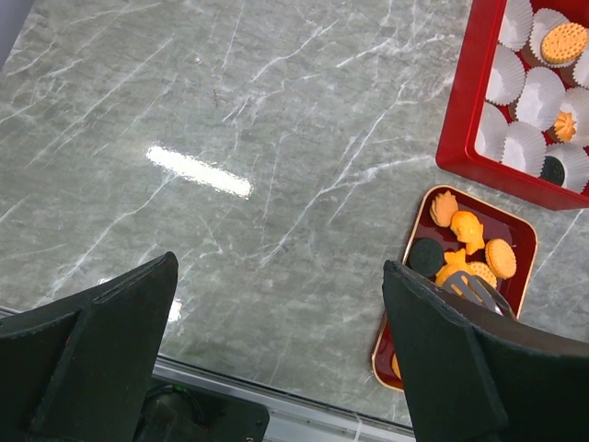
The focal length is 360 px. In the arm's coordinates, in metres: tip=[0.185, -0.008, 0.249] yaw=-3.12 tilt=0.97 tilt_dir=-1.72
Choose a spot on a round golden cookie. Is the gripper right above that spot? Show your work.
Round golden cookie: pixel (500, 255)
Going straight down, the gripper lands at: (235, 255)
Offset right in the image ~ 0.315 m
Offset up in the image ~ 0.002 m
Image right, in the arm's axes = (cos(yaw), sin(yaw)) = (cos(-3.12), sin(-3.12)) = (-1.000, -0.022)
Image up, in the arm's axes = (-sin(yaw), cos(yaw)) = (0.022, -1.000)
Move = offset right * image right + offset up * image up = 0.315 * (-1.000, -0.022) + 0.002 * (0.022, -1.000) = (-0.315, -0.009) m
Goal = tip + move = (0.185, -0.008) + (-0.315, -0.009) = (-0.130, -0.017) m
Length of the move = sqrt((-0.315)**2 + (-0.009)**2) = 0.315 m
Lined up (within 0.02 m)? 0.315 >= 0.02, so no
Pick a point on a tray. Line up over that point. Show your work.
Tray: pixel (502, 225)
Going straight down, the gripper lands at: (235, 255)
Offset right in the image ~ 0.330 m
Offset up in the image ~ 0.041 m
Image right, in the arm's axes = (cos(yaw), sin(yaw)) = (cos(-3.12), sin(-3.12)) = (-1.000, -0.022)
Image up, in the arm's axes = (-sin(yaw), cos(yaw)) = (0.022, -1.000)
Move = offset right * image right + offset up * image up = 0.330 * (-1.000, -0.022) + 0.041 * (0.022, -1.000) = (-0.329, -0.048) m
Goal = tip + move = (0.185, -0.008) + (-0.329, -0.048) = (-0.144, -0.056) m
Length of the move = sqrt((-0.329)**2 + (-0.048)**2) = 0.332 m
Already lined up (within 0.02 m)? 0.332 >= 0.02, so no
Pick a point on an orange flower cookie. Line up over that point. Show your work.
Orange flower cookie: pixel (467, 227)
Going straight down, the gripper lands at: (235, 255)
Offset right in the image ~ 0.264 m
Offset up in the image ~ 0.034 m
Image right, in the arm's axes = (cos(yaw), sin(yaw)) = (cos(-3.12), sin(-3.12)) = (-1.000, -0.022)
Image up, in the arm's axes = (-sin(yaw), cos(yaw)) = (0.022, -1.000)
Move = offset right * image right + offset up * image up = 0.264 * (-1.000, -0.022) + 0.034 * (0.022, -1.000) = (-0.263, -0.040) m
Goal = tip + move = (0.185, -0.008) + (-0.263, -0.040) = (-0.078, -0.048) m
Length of the move = sqrt((-0.263)**2 + (-0.040)**2) = 0.266 m
Already lined up (within 0.02 m)? 0.266 >= 0.02, so no
